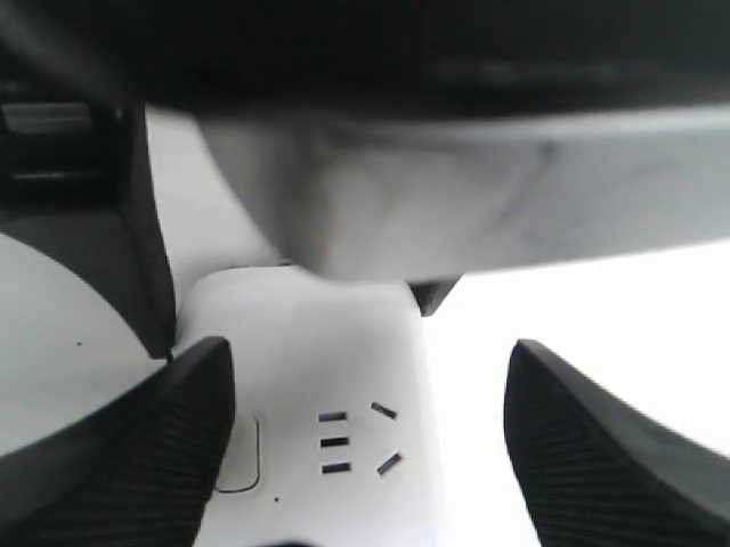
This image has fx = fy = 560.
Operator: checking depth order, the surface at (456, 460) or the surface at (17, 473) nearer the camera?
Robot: the surface at (17, 473)
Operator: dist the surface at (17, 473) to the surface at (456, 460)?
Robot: 14.8 centimeters
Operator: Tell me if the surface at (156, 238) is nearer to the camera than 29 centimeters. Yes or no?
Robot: yes
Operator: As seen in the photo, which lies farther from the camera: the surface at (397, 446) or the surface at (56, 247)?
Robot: the surface at (397, 446)
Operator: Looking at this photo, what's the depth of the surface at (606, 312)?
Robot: 22.0 centimeters
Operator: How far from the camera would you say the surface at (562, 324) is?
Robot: 21.4 centimeters
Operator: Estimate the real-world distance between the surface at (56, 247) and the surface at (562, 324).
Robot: 17.4 centimeters
